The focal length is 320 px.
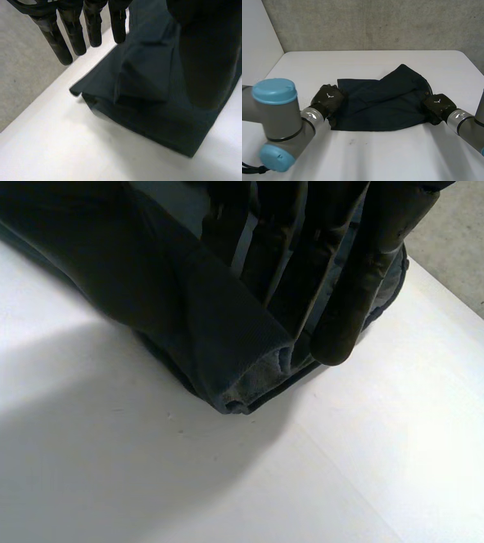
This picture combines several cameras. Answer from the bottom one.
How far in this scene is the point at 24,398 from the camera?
4.09 inches

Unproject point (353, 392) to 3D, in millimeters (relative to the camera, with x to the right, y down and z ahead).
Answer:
(67, 18, 198)

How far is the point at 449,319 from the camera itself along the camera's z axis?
0.42 m

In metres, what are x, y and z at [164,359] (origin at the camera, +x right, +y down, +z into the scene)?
(-0.034, -0.001, 0.139)

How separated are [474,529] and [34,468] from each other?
0.702 feet

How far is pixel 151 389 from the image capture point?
12.8 centimetres

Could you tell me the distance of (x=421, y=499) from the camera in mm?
172

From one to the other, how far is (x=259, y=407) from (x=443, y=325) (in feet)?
1.09

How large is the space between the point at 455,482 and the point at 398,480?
52mm

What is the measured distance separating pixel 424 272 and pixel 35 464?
61.3cm

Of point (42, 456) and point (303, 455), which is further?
point (303, 455)

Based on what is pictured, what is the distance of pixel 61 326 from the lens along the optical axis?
4.92 inches

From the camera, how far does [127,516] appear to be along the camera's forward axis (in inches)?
3.93

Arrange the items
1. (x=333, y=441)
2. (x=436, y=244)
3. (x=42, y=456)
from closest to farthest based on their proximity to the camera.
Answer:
(x=42, y=456) → (x=333, y=441) → (x=436, y=244)

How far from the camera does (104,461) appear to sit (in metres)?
0.10

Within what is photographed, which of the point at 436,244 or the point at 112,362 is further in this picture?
the point at 436,244

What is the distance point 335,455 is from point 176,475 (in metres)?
0.08

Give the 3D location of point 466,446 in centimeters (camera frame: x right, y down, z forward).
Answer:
(15.3, 5.7, 22.4)

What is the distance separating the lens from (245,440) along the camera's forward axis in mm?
138

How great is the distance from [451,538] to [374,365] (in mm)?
109

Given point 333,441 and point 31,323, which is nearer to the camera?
point 31,323

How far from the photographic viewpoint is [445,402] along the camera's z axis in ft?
0.82

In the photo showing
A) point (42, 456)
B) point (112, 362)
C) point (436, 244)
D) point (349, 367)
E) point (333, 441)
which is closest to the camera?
point (42, 456)
